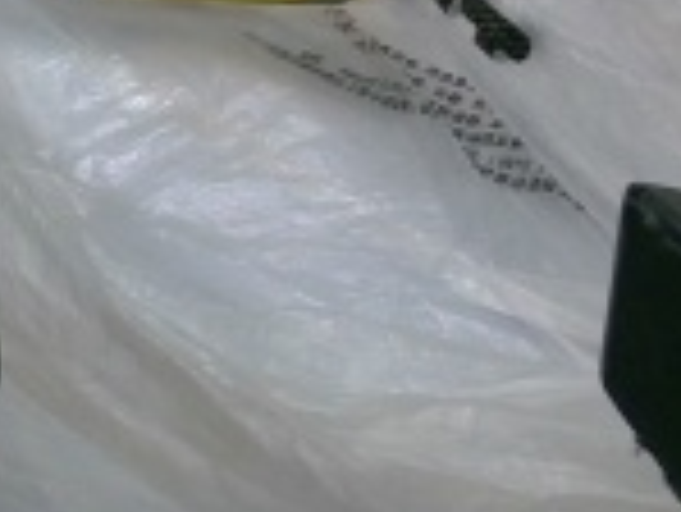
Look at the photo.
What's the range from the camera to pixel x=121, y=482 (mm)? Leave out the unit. 170
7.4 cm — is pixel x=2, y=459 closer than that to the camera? No.
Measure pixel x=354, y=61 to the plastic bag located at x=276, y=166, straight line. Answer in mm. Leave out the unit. 36
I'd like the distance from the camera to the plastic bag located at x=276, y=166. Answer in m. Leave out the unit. 0.217
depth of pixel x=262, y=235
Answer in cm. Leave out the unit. 20.6
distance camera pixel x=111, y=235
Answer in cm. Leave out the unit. 20.3
